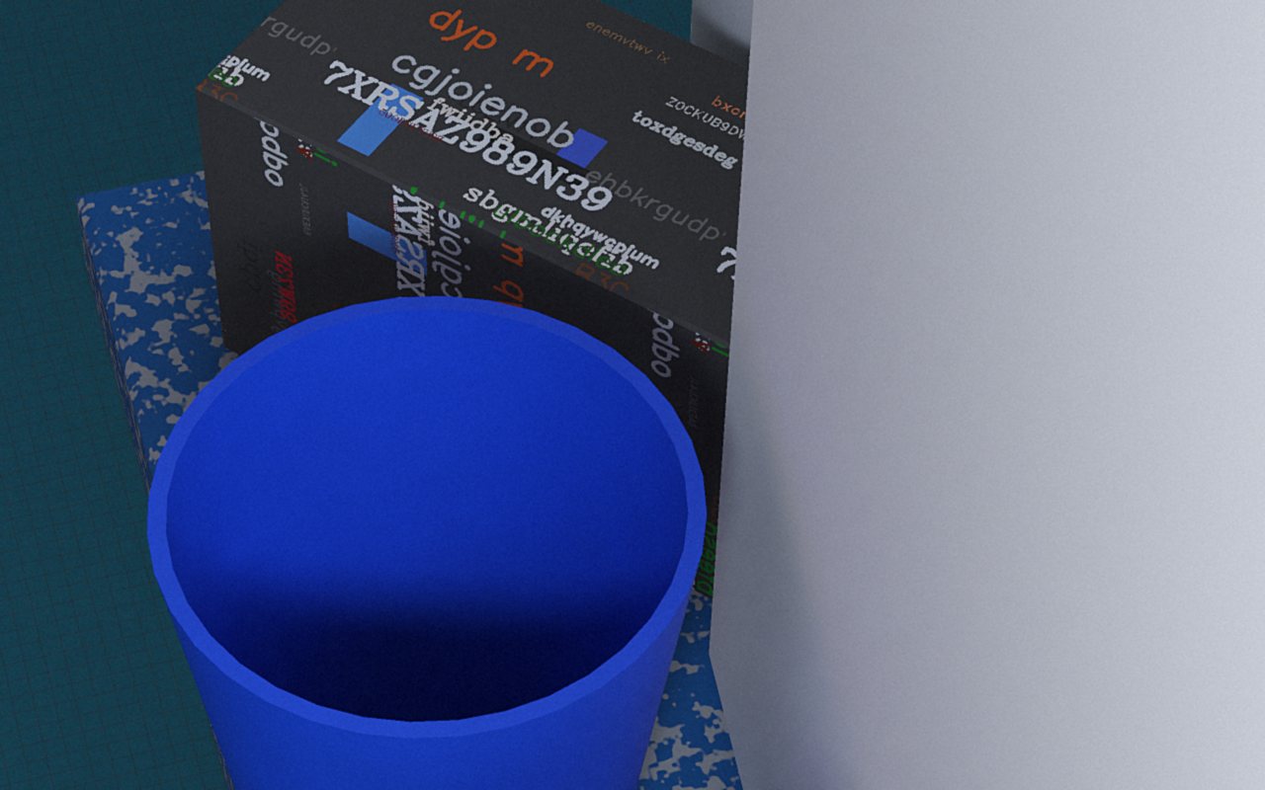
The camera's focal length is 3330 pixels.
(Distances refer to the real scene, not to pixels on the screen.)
> I'd like to know the distance between pixel (867, 711) and pixel (1131, 214).
~183 millimetres
> Can you tell if pixel (867, 711) is closer to the camera than pixel (1220, 410)?
no
> Nearer to camera: pixel (1263, 288), or pixel (387, 271)?
pixel (1263, 288)
> Estimate depth: pixel (1041, 28).
~360 millimetres
> I'm wondering how far pixel (1041, 28) is from pixel (1220, 410).
~61 millimetres
> please estimate depth for pixel (714, 491)
~638 millimetres
> Range to pixel (1131, 214)?
~336 millimetres
